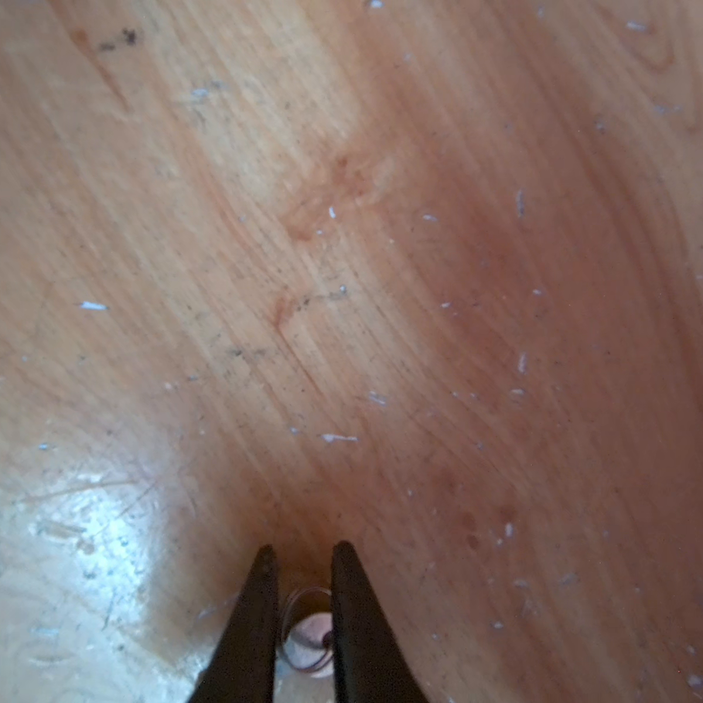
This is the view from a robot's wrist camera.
You point straight at the key at column 309, row 636 after moving 0.1cm right and 2.0cm down.
